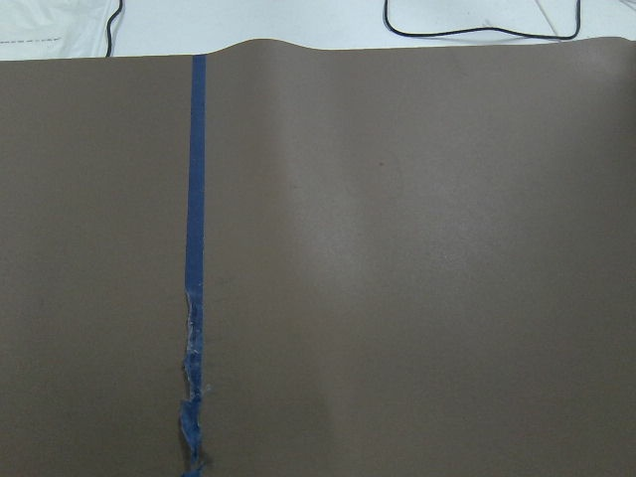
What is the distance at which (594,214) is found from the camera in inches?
11.73

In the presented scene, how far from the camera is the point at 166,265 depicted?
0.865 ft

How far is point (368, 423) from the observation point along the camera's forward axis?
0.23 m

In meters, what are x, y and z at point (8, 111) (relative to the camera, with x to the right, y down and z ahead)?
(-0.214, -0.089, 0.317)

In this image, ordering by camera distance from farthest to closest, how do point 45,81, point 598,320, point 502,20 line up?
point 502,20, point 45,81, point 598,320

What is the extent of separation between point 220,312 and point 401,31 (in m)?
0.45

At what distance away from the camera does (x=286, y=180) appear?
298 millimetres

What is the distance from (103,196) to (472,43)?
464 mm

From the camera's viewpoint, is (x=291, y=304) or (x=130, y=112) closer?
(x=291, y=304)

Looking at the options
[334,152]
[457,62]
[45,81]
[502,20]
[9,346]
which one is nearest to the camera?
[9,346]

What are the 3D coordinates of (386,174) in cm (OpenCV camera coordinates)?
(4.5, -4.4, 30.6)

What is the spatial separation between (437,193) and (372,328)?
10.5cm

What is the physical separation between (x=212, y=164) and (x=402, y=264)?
139 millimetres

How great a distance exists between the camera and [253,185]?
0.969 feet

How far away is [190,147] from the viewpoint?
30.8 centimetres

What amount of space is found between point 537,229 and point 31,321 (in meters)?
0.30

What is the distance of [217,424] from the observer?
22.2 centimetres

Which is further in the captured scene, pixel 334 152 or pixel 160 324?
pixel 334 152

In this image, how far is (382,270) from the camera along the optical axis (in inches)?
10.60

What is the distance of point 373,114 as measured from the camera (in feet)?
1.09

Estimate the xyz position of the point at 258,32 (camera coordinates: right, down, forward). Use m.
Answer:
(-0.070, -0.245, 0.543)

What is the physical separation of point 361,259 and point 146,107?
187 millimetres

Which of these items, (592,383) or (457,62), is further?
(457,62)
